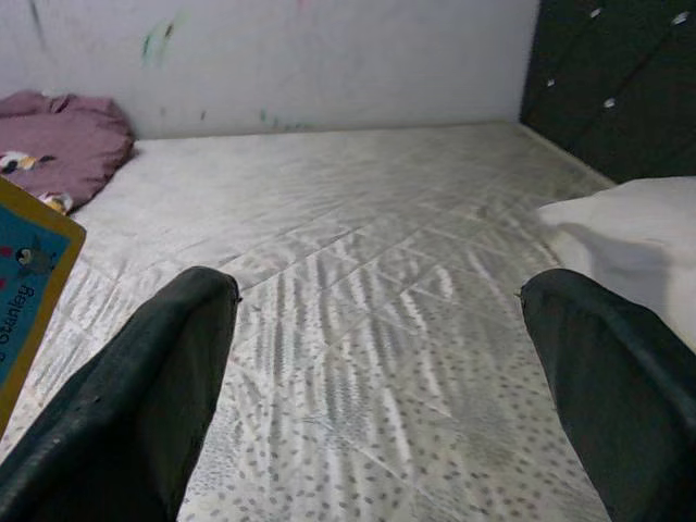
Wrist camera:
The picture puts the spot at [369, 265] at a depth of 76.7 centimetres.
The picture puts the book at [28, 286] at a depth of 24.5 centimetres.
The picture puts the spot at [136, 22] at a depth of 122.4 centimetres.
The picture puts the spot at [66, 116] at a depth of 123.9 centimetres.
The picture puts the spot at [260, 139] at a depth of 134.8 centimetres.
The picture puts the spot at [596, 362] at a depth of 7.7 centimetres.
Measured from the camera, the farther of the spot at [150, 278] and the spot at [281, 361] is the spot at [150, 278].
